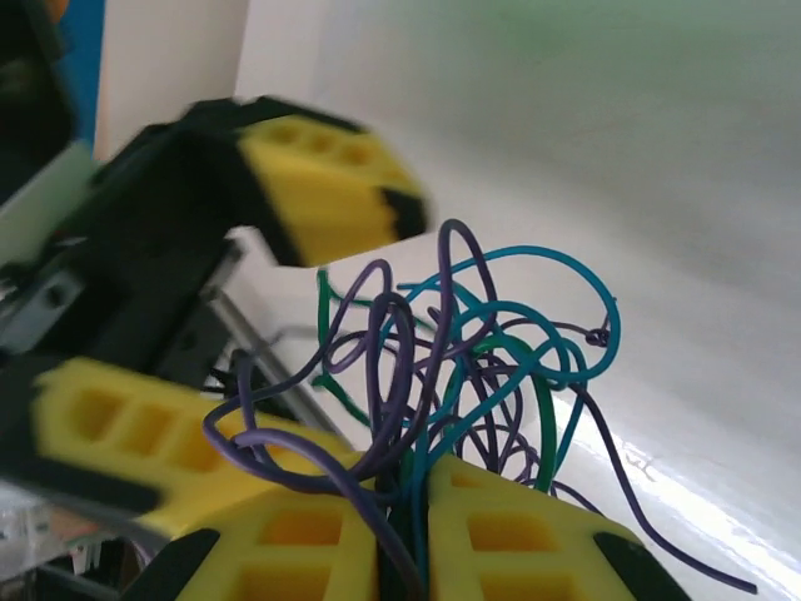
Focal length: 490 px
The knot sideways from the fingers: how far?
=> Right: 8.8 cm
